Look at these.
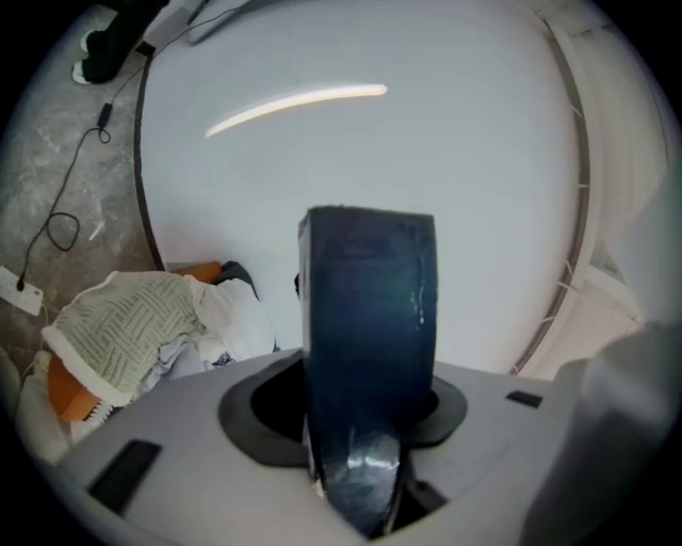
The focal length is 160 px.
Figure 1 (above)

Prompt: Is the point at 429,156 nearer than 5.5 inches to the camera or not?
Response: no

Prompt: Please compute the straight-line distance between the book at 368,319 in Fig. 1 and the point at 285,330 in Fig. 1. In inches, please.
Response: approx. 16.8 inches

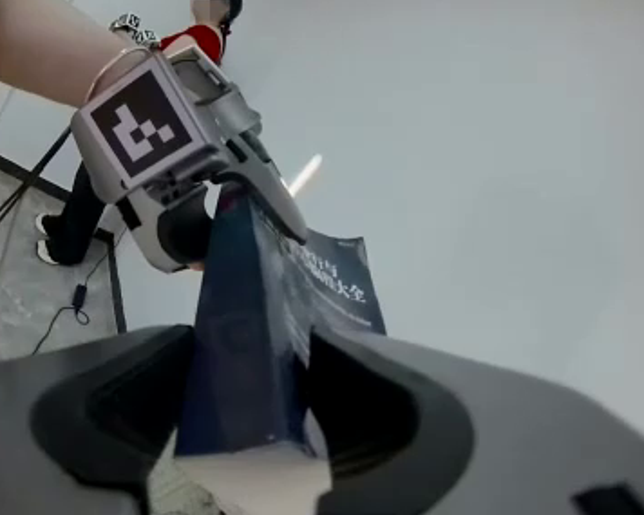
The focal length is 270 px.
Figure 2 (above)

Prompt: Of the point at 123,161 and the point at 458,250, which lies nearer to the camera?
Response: the point at 123,161

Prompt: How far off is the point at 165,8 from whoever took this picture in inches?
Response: approx. 27.7 inches

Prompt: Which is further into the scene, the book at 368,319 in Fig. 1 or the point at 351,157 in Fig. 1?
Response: the point at 351,157 in Fig. 1

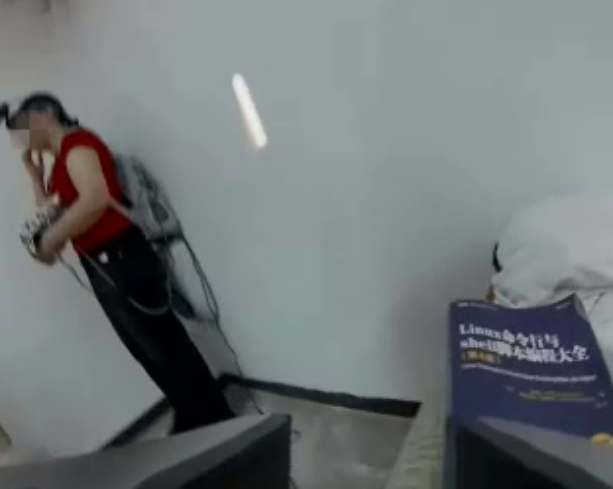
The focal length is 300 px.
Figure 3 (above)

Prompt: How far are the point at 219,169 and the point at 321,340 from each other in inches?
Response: approx. 24.1 inches

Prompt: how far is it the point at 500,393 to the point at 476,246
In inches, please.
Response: approx. 15.4 inches

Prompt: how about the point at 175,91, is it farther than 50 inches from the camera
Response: no

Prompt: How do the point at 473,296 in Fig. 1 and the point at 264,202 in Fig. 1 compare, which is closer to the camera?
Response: the point at 264,202 in Fig. 1

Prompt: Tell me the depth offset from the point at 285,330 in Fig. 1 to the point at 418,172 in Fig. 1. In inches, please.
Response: approx. -4.6 inches

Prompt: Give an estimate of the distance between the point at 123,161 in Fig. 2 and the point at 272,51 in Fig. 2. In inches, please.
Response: approx. 28.5 inches

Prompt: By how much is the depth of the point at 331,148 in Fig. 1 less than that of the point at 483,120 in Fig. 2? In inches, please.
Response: 9.5 inches

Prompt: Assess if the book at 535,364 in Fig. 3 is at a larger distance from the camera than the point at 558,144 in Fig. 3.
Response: no

